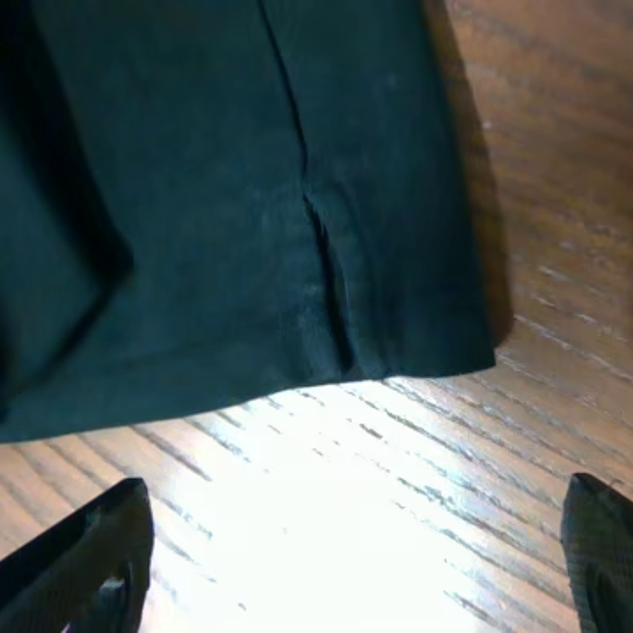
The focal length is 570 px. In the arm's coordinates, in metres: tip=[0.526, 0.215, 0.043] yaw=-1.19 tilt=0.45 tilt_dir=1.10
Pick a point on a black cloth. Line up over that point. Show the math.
Black cloth: at (134, 231)
Spot straight below the gripper: (415, 436)
Offset right in the picture ≈ -0.078 m
Offset up in the picture ≈ 0.052 m
Picture right, in the arm's axes = (cos(yaw), sin(yaw)) = (cos(-1.19), sin(-1.19)) = (0.372, -0.928)
Picture up, in the arm's axes = (-sin(yaw), cos(yaw)) = (0.928, 0.372)
Move = offset right × picture right + offset up × picture up = -0.078 × (0.372, -0.928) + 0.052 × (0.928, 0.372) = (0.019, 0.092) m
Goal = tip + move = (0.526, 0.215) + (0.019, 0.092) = (0.545, 0.307) m
Distance to move = √(0.019² + 0.092²) = 0.094 m
Lined up before moving (within 0.02 m)? 0.094 ≥ 0.02, so no
